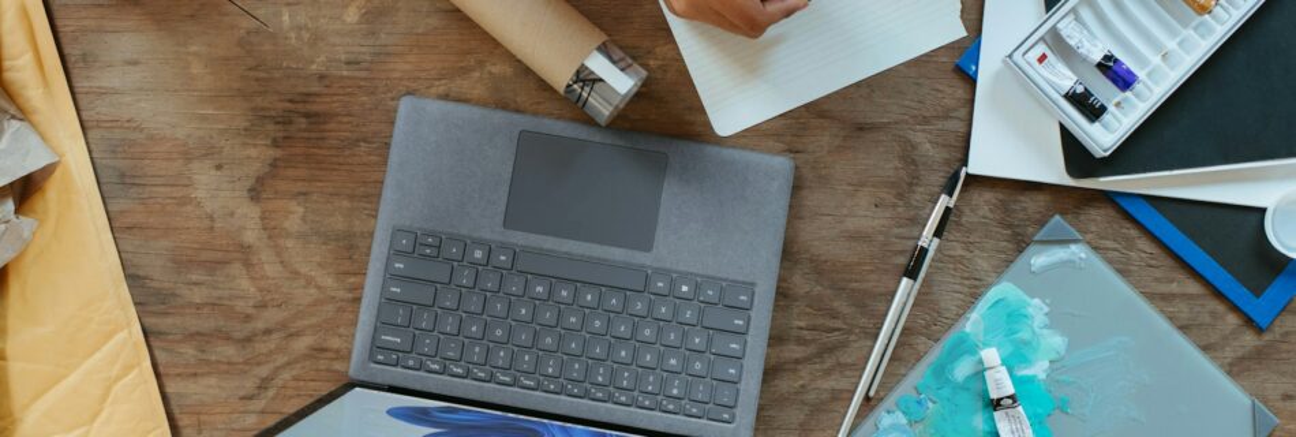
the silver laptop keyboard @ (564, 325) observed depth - 0.957 m.
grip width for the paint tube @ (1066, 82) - 0.019 m.
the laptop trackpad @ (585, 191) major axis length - 0.115 m.
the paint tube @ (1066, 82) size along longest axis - 0.072 m.
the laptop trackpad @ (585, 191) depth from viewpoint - 0.962 m.
